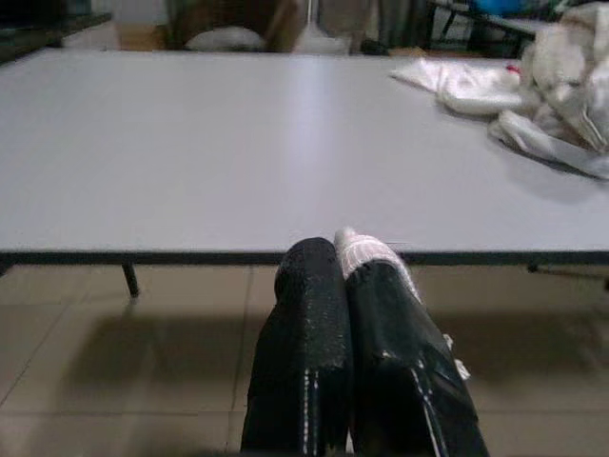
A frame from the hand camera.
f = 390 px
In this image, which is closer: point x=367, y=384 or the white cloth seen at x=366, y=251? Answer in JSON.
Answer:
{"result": "point x=367, y=384"}
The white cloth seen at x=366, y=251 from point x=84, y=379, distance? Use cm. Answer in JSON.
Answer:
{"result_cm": 105.8}
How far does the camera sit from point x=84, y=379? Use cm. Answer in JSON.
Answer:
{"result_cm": 91.8}
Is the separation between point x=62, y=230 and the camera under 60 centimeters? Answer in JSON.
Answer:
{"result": true}
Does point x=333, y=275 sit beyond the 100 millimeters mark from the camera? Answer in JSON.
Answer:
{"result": false}
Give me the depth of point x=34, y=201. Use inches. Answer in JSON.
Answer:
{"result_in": 13.3}
